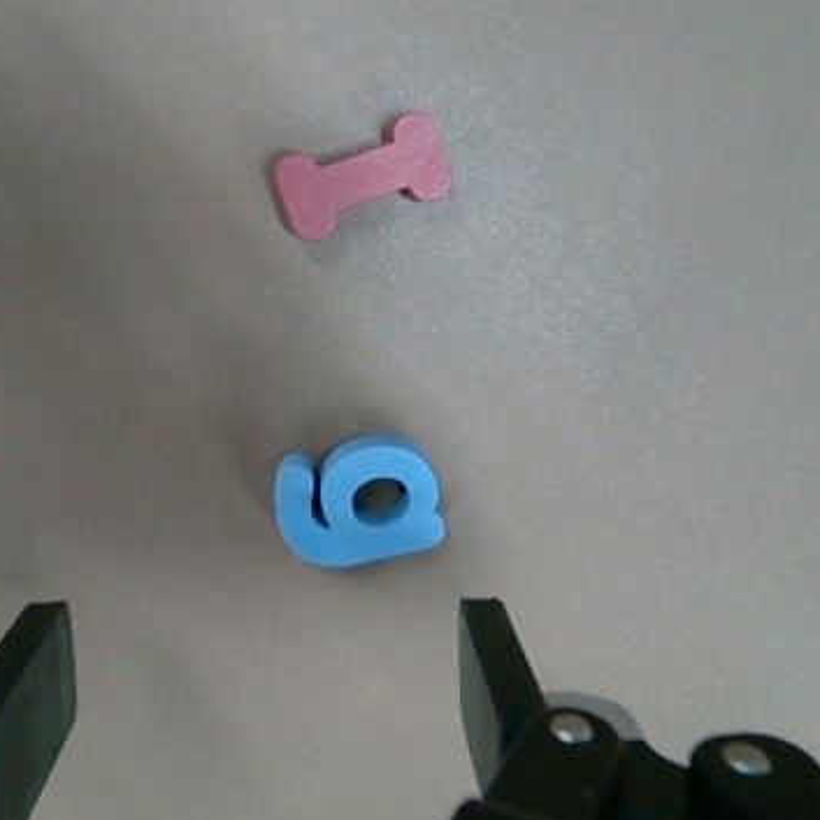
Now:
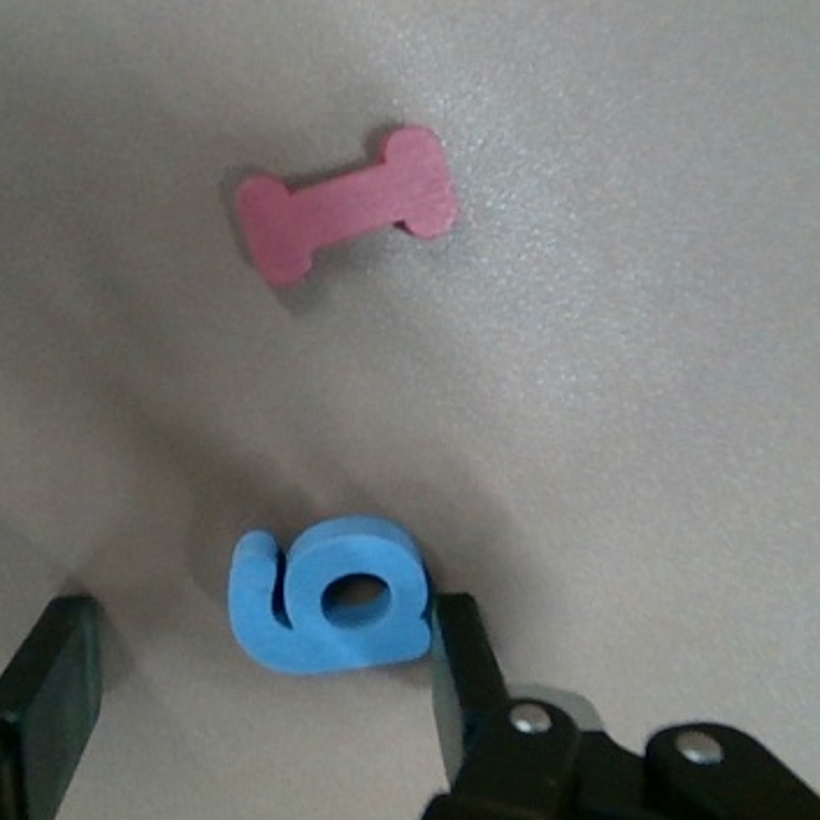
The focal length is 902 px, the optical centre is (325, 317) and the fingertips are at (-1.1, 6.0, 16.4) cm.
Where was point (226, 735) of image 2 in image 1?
[267, 619]
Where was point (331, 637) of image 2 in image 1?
[362, 533]
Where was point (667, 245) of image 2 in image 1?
[621, 207]
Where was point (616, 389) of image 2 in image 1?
[585, 326]
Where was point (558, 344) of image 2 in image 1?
[535, 290]
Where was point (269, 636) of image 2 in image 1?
[310, 535]
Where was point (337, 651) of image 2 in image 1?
[368, 545]
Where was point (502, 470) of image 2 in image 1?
[495, 394]
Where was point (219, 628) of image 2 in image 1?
[266, 530]
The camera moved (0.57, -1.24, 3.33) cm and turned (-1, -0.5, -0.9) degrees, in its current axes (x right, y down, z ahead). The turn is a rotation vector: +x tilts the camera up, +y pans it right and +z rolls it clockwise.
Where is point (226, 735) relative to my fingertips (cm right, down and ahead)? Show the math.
Match in image 1: (267, 619)
Lens distortion: small
Without the rotation = (267, 619) rotated by (1, 0.5, 0.9) degrees = (271, 601)
Disparity in y = 601 - 735 = -134 px
Pixels from centre = 601 - 317 = 284 px
Depth = (focal length · move down - pixels from centre · move ahead) / disparity = (902 · (-1.24) - 284 · 3.33) / (-134) = (-1118.48 - 945.72) / (-134) = -2064.2 / (-134) = 15.4 cm
Right of the camera = (x - centre x) · depth / focal length = (226 - 325) · 15.4 / 902 = -1.7 cm
Down from the camera = (y - centre y) · depth / focal length = (735 - 317) · 15.4 / 902 = 7.1 cm
From the fingertips = (right, down, depth) - fingertips = (-1.7, 7.1, 15.4) - (-1.1, 6.0, 16.4) = (-0.6, 1.1, -1.0) cm
Between the fingers? maybe
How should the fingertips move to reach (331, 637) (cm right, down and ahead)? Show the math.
Match in image 1: (362, 533)
Lens distortion: small
Without the rotation = (362, 533) rotated by (1, 0.5, 0.9) degrees = (366, 517)
Disparity in y = 517 - 637 = -120 px
Pixels from centre = 517 - 317 = 200 px
Depth = (focal length · move down - pixels from centre · move ahead) / disparity = (902 · (-1.24) - 200 · 3.33) / (-120) = (-1118.48 - 666) / (-120) = -1784.48 / (-120) = 14.9 cm
Right of the camera = (x - centre x) · depth / focal length = (331 - 325) · 14.9 / 902 = 0.1 cm
Down from the camera = (y - centre y) · depth / focal length = (637 - 317) · 14.9 / 902 = 5.3 cm
From the fingertips = (right, down, depth) - fingertips = (0.1, 5.3, 14.9) - (-1.1, 6.0, 16.4) = (1.2, -0.7, -1.5) cm
Between the fingers? yes
